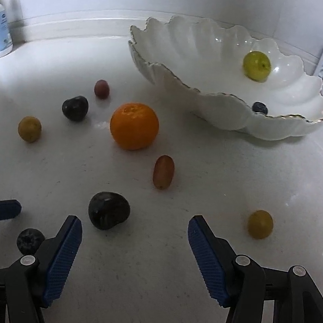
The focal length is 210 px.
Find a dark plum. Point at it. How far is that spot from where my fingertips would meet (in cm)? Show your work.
Where the fingertips would meet: pixel (136, 219), depth ~ 12.9 cm
Dark plum: pixel (108, 210), depth ~ 13.8 cm
Forward = object depth - fingertip depth = 13.8 - 12.9 = 0.9 cm
Right of the fingertips ~ -1.9 cm
Down from the fingertips ~ -0.4 cm
Total distance = sqrt(forward**2 + right**2 + down**2) = sqrt(0.9**2 + (-1.9)**2 + (-0.4)**2) = 2.1 cm
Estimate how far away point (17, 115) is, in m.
0.23
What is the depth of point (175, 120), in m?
0.22
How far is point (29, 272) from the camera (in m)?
0.07
